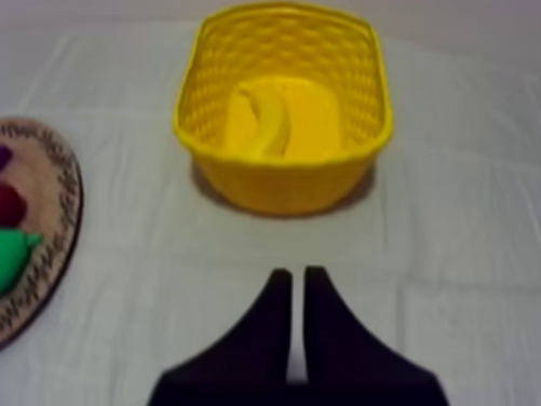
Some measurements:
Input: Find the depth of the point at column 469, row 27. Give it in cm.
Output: About 50.8 centimetres.
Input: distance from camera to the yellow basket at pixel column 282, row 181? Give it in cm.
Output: 32.1 centimetres, roughly.
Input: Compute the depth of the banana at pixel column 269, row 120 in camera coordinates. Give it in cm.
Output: The banana at pixel column 269, row 120 sits about 43.7 centimetres away.
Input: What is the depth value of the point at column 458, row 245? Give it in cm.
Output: Approximately 37.9 centimetres.
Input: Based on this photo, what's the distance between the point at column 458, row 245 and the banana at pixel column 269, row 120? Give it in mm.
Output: Just about 232 millimetres.
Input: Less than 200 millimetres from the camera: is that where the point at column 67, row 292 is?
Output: nope
